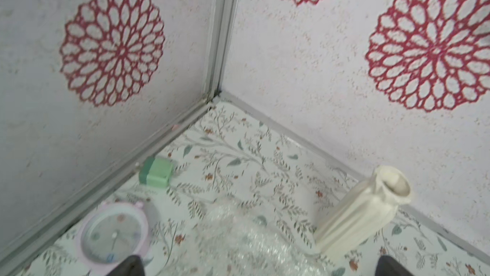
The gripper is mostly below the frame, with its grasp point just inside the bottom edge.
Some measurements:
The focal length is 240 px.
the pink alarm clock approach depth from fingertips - 0.16 metres.
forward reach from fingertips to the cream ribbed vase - 0.17 metres.
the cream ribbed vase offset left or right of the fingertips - Right 0.13 metres.
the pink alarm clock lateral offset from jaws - Left 0.20 metres.
